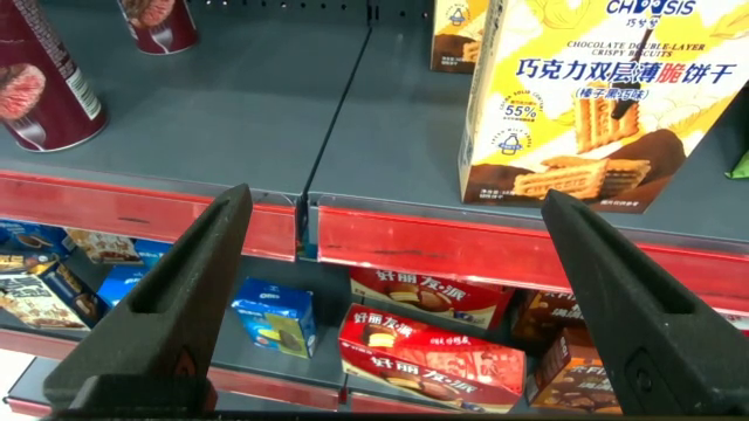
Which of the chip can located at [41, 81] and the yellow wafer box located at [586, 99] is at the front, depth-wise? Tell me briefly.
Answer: Should be the yellow wafer box.
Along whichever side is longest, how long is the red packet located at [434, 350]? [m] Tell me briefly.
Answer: Roughly 0.243 meters.
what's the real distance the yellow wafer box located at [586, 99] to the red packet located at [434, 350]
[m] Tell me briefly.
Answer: About 0.396 meters apart.
